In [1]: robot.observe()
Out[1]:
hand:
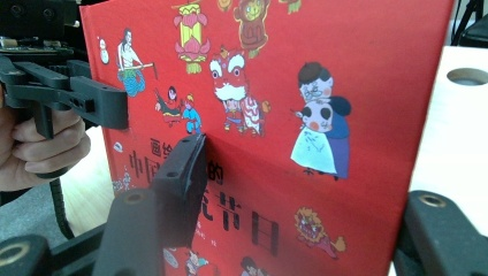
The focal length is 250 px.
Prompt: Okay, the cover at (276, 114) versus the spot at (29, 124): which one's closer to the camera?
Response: the cover at (276, 114)

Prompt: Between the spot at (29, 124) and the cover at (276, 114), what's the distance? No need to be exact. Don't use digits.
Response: eight inches

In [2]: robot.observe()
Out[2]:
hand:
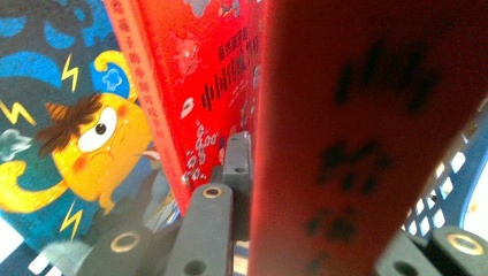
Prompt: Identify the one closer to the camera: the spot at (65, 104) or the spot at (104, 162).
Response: the spot at (65, 104)

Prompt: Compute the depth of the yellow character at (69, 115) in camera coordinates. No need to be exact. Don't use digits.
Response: six inches

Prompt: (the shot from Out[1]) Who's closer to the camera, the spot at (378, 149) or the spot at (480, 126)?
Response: the spot at (378, 149)

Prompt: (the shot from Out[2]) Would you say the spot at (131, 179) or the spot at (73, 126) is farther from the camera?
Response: the spot at (131, 179)

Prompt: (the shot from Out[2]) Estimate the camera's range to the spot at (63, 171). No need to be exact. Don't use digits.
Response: six inches

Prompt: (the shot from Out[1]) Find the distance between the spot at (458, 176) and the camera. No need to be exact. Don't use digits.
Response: ten inches

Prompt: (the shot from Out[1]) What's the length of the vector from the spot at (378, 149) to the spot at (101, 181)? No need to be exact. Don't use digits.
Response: seventeen inches

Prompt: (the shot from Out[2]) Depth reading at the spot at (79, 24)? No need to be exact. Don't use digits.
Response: six inches

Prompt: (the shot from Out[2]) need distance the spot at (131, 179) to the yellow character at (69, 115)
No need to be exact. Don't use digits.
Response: three inches

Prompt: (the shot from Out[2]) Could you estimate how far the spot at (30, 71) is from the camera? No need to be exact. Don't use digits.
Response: six inches

